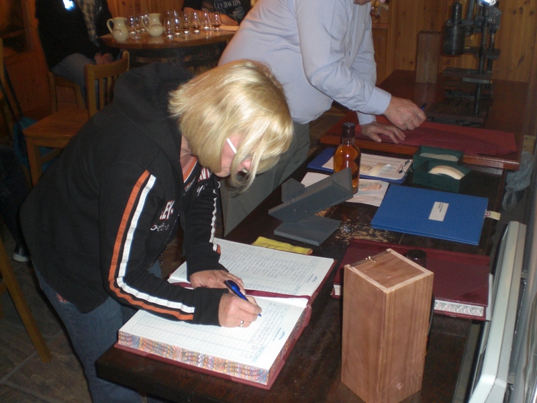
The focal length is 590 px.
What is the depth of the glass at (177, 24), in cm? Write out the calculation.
Opposite edges: (175, 10), (178, 36)
Real size ≈ 15.0 cm
Size in pixels = sqrt((178 - 175)^2 + (36 - 10)^2) = 26 px
Distance from the camera = focal length * real size / size in pixels = 590 * 15.0 / 26 = 340.4 cm
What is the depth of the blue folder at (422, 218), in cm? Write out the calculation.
Opposite edges: (379, 206), (483, 224)
Real size ≈ 31.5 cm
Size in pixels = sqrt((483 - 379)^2 + (224 - 206)^2) = 106 px
Distance from the camera = focal length * real size / size in pixels = 590 * 31.5 / 106 = 175.3 cm
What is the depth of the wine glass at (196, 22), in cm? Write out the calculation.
Opposite edges: (195, 10), (196, 33)
Real size ≈ 13.5 cm
Size in pixels = sqrt((196 - 195)^2 + (33 - 10)^2) = 23 px
Distance from the camera = focal length * real size / size in pixels = 590 * 13.5 / 23 = 346.3 cm
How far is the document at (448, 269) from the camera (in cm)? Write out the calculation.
Opposite edges: (339, 265), (490, 288)
Real size ≈ 36.4 cm
Size in pixels = sqrt((490 - 339)^2 + (288 - 265)^2) = 153 px
Distance from the camera = focal length * real size / size in pixels = 590 * 36.4 / 153 = 140.4 cm
